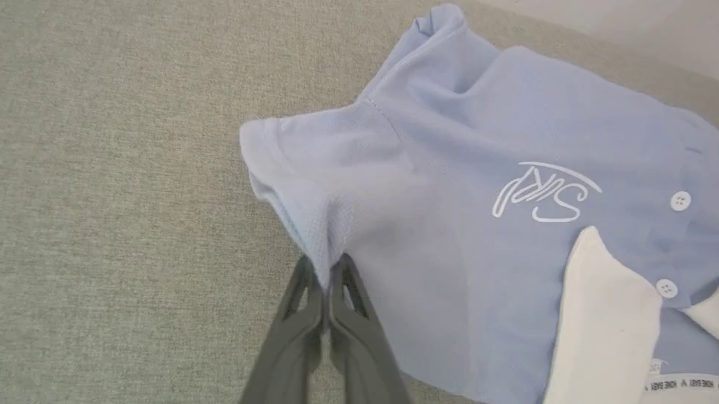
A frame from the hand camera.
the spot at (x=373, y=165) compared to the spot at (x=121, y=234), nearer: The spot at (x=121, y=234).
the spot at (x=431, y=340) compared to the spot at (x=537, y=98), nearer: The spot at (x=431, y=340).
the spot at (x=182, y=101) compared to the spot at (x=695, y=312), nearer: The spot at (x=182, y=101).
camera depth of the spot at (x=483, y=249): 208 millimetres.
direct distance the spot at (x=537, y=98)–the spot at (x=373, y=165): 114 millimetres.
